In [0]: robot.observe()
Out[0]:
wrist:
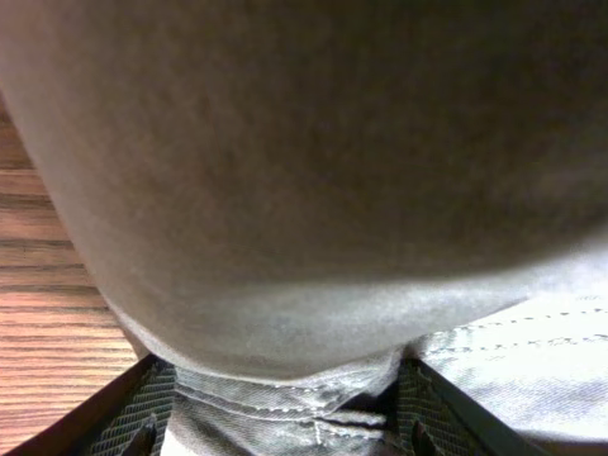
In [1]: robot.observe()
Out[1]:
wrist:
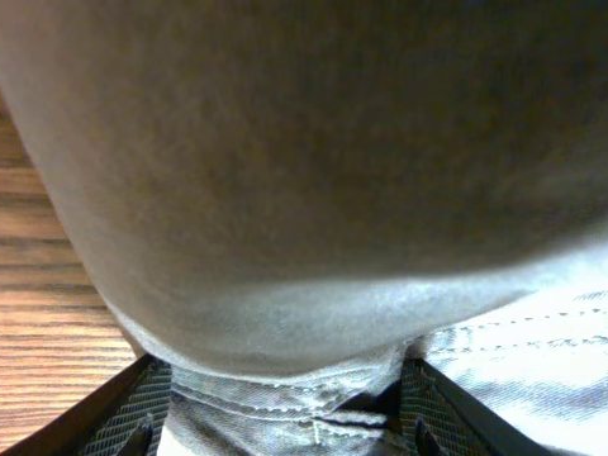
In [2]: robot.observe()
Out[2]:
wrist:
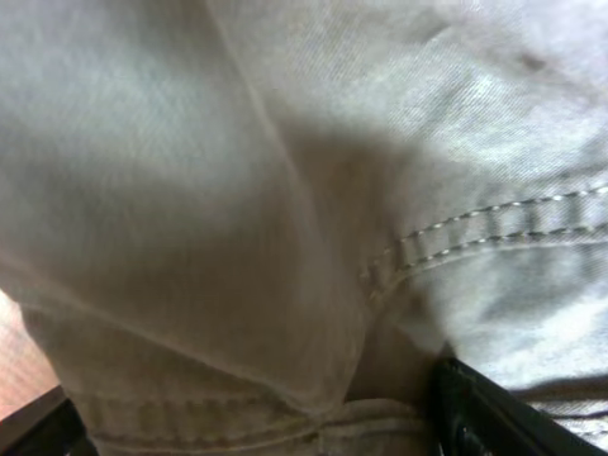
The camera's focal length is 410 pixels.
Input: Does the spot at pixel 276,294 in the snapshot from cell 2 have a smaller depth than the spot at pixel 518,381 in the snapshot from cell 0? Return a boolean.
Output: True
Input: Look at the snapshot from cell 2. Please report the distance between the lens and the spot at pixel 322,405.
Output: 7.7 cm
